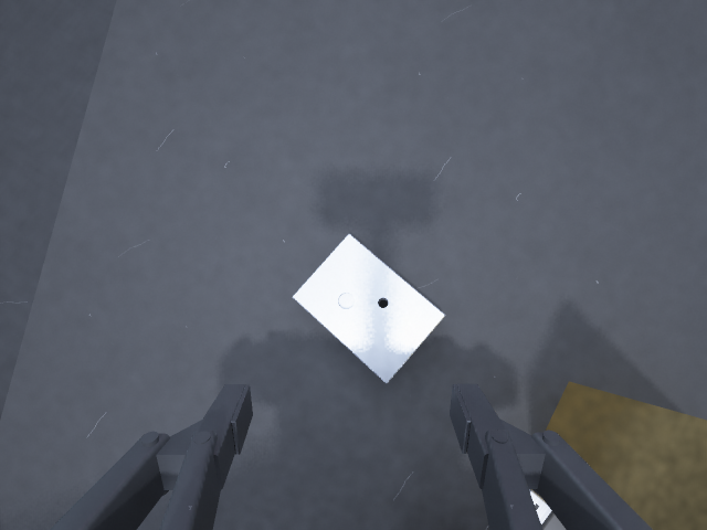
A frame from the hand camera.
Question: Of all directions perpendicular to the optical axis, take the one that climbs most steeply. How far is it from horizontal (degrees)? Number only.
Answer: 11

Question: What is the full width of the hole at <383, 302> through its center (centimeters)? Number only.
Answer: 0.5

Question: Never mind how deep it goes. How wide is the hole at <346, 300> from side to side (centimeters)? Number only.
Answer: 0.8

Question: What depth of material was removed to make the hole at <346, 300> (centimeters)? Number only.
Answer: 0.4

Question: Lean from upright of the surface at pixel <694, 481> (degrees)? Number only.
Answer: 0

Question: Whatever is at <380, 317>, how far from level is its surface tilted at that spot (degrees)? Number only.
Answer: 0

